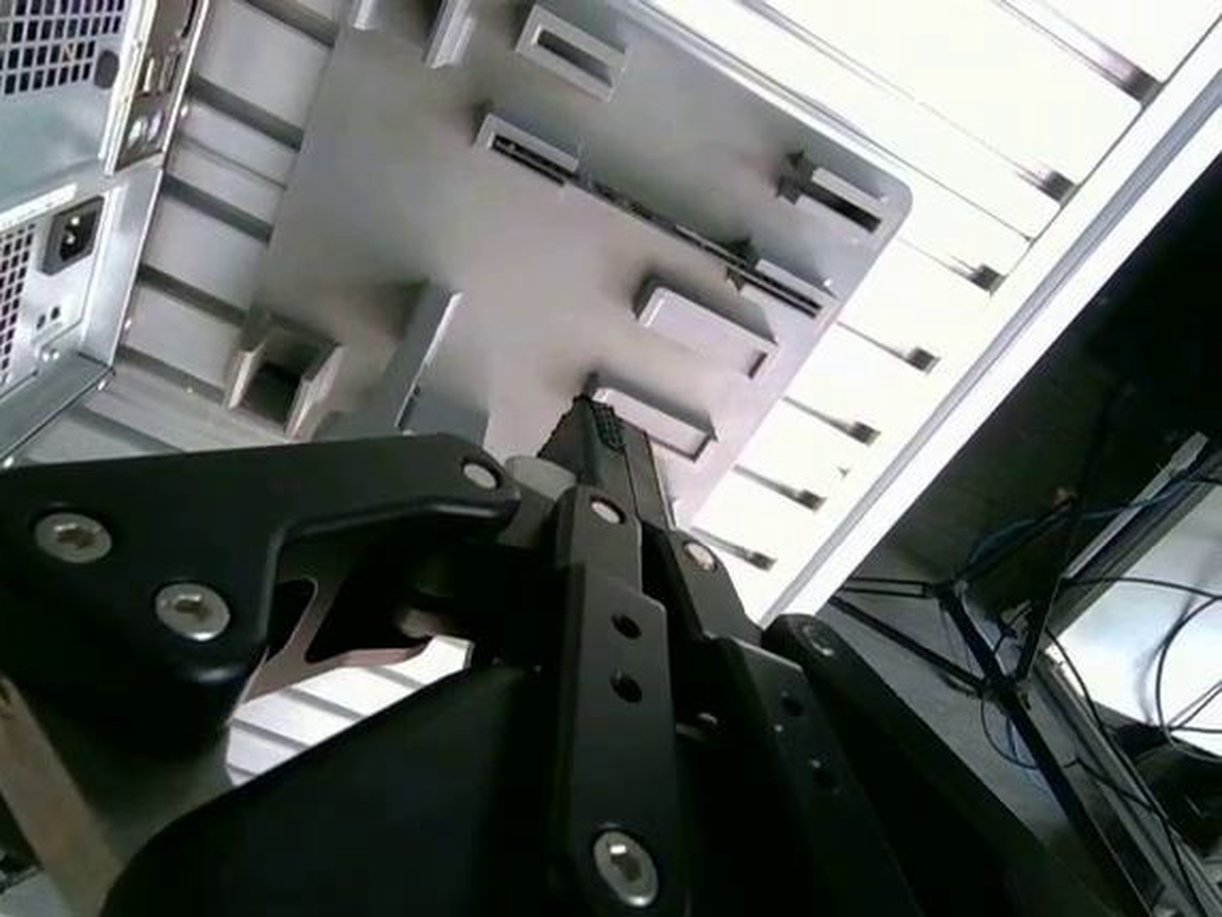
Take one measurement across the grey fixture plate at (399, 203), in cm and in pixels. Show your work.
Real size ~ 21.2 cm
Edges: (300, 156), (834, 314)
Size in the image = sqrt((834 - 300)**2 + (314 - 156)**2) = 557 px
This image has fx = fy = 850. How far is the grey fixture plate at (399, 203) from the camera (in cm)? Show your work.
Depth = focal length * real size / size in the image = 850 * 21.2 / 557 = 32.4 cm
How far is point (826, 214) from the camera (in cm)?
30.0
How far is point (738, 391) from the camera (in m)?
0.361
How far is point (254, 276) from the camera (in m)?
0.351
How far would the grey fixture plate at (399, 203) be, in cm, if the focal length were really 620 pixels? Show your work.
Depth = focal length * real size / size in the image = 620 * 21.2 / 557 = 23.6 cm
